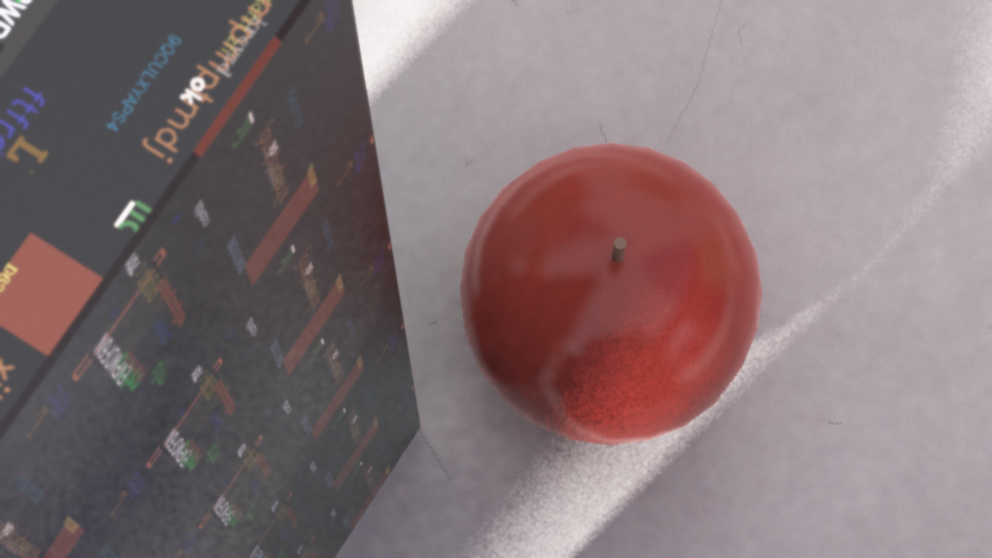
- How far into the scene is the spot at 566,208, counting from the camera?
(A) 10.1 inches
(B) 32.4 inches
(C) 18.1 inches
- C
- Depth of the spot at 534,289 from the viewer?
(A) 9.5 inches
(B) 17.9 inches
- B
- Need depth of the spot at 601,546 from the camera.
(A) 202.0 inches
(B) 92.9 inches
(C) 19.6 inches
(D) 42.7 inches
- C
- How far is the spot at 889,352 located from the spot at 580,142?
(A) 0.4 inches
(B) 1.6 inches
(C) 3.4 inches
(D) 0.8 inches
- C
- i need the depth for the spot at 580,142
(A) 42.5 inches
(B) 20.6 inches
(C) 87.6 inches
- B
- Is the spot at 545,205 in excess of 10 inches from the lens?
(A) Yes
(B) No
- A
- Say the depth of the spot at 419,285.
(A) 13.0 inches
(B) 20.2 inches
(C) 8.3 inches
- B
